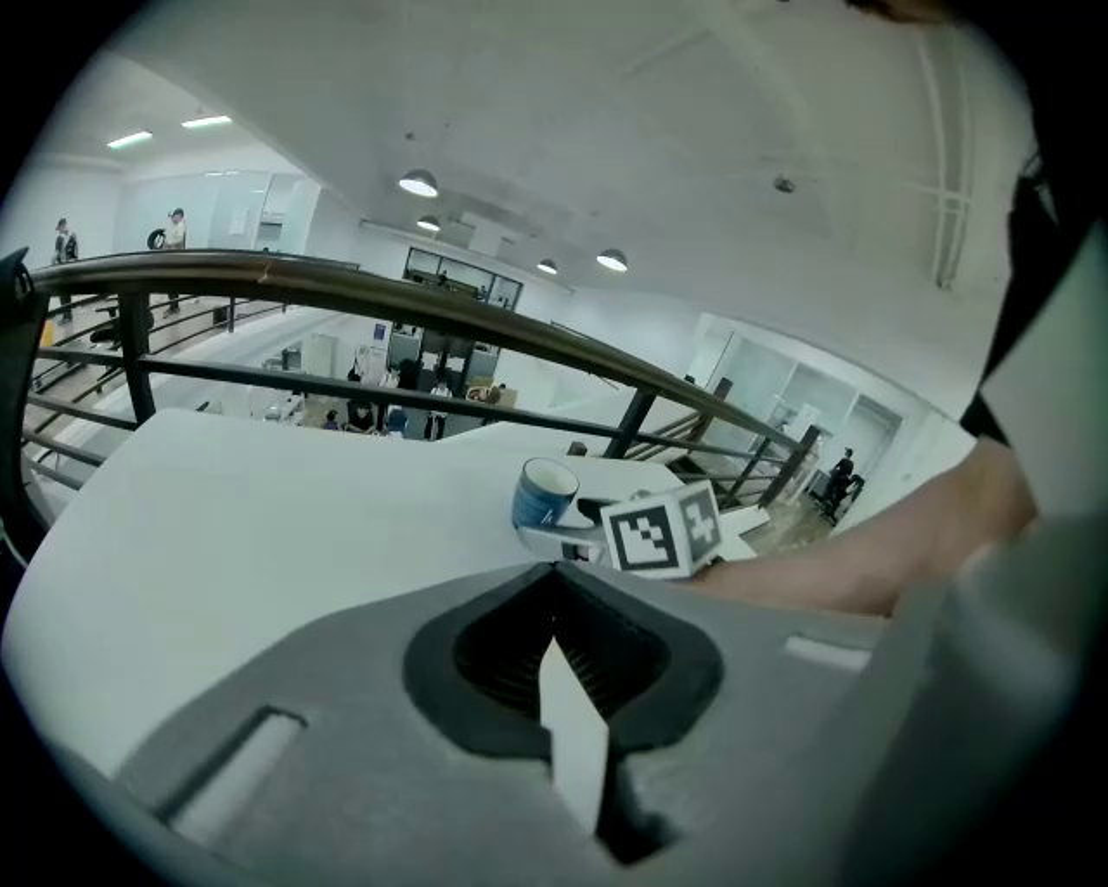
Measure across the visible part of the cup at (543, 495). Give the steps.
Real size ~ 7.3 cm
Endpoints: (515, 488), (569, 503)
Apparent size = sqrt((569 - 515)**2 + (503 - 488)**2) = 56 px
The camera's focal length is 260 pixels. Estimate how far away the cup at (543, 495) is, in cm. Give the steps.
Distance from the camera = focal length * real size / apparent size = 260 * 7.3 / 56 = 33.9 cm
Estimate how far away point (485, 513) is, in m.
0.38
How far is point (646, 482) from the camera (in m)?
0.69
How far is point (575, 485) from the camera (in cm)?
35.7
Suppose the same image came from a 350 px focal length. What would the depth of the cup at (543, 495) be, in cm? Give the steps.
Distance from the camera = focal length * real size / apparent size = 350 * 7.3 / 56 = 45.6 cm
